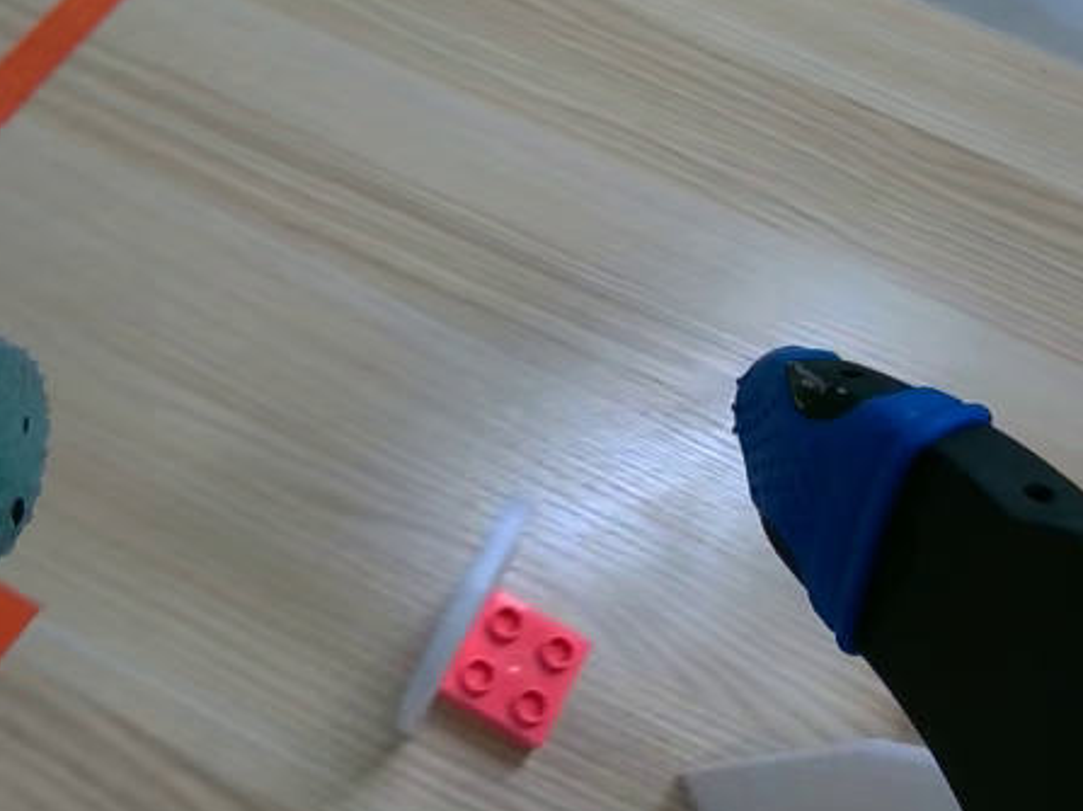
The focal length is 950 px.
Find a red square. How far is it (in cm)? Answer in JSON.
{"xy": [517, 664], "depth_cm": 26.1}
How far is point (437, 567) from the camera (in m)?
0.290
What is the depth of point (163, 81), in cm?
35.7
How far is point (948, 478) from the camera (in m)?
0.084
